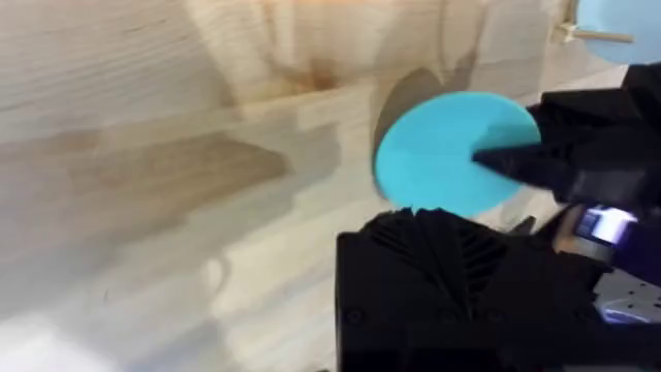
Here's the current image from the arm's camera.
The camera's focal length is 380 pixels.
closer to camera: point (623, 14) or point (222, 308)? point (222, 308)
When you look at this photo, can you tell me which of the two, point (109, 41) or point (93, 283), is positioned farther away from the camera that took it? point (93, 283)
Which is closer to the camera if you compare point (191, 340) and point (154, 273)? point (154, 273)
In this picture, how far from the camera is point (652, 142), in centimetres? Leave out the unit. 21.9
Calculate the distance from point (191, 340) to point (109, 41). In centimetres, please. Leave out the unit. 17.8
